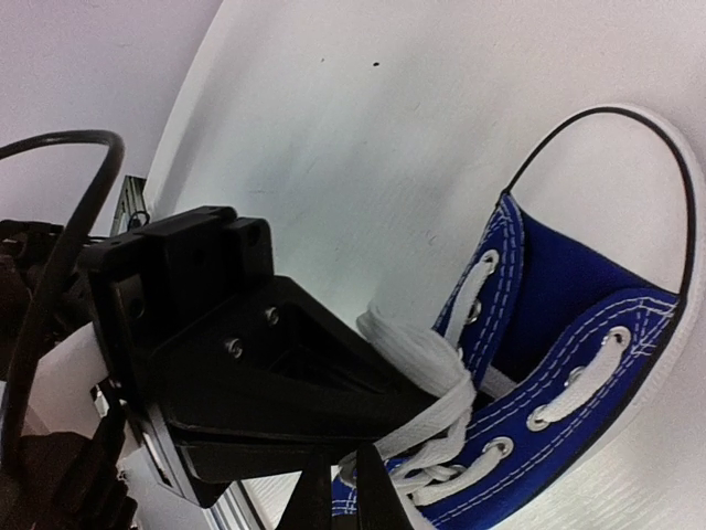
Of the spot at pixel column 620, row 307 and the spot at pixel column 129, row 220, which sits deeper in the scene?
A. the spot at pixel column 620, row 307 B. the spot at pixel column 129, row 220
B. the spot at pixel column 129, row 220
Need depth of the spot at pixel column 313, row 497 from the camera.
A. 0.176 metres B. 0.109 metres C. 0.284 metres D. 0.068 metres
D. 0.068 metres
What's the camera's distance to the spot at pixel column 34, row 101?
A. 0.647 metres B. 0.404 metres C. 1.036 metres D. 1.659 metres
B. 0.404 metres
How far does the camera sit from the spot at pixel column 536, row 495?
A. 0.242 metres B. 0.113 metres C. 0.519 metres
B. 0.113 metres
